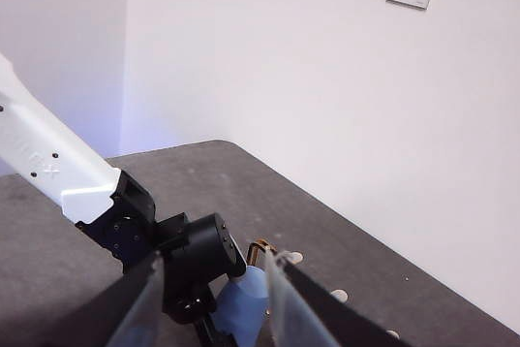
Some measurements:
How much farther forward along the tool axis is the blue cup at [244, 297] than the fingertips (cm)?
=> 30.1 cm
How much should the claw move across and up or down to aim at the blue cup at [244, 297] (cm)?
=> right 2.4 cm, down 22.7 cm
